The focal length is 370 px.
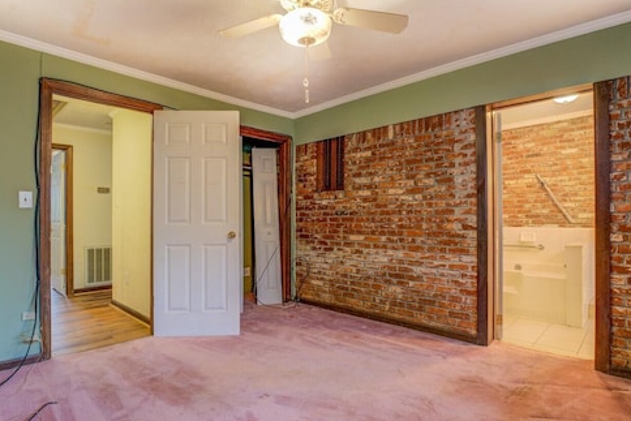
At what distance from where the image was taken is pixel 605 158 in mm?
2392

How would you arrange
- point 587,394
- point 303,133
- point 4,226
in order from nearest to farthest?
point 587,394 < point 4,226 < point 303,133

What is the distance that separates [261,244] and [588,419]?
12.0 ft

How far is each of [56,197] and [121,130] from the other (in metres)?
2.49

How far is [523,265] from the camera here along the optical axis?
4389 millimetres

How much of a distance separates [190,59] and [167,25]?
559mm

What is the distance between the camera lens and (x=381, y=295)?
3.75m

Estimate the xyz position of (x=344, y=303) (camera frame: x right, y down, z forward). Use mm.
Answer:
(333, 1026, 4107)

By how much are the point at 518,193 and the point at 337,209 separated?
2504 mm

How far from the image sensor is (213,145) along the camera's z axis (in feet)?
11.5

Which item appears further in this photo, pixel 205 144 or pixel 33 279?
pixel 205 144

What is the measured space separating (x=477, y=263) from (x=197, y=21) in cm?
282

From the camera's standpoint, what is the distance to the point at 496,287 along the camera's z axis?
3.14 meters

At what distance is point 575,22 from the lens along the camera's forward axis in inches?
96.1

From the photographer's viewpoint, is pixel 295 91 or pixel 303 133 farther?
pixel 303 133

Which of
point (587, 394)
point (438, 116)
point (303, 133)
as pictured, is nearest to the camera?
point (587, 394)

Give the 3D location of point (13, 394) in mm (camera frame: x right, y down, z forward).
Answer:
(-1834, 1118, 2346)

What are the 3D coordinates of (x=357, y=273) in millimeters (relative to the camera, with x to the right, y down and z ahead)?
(463, 672, 3969)

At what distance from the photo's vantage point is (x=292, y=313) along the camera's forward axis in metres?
4.15

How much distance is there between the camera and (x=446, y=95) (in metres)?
3.24

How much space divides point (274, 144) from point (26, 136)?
8.89 ft

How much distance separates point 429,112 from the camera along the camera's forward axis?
3.36 metres

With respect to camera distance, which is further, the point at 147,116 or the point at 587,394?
the point at 147,116
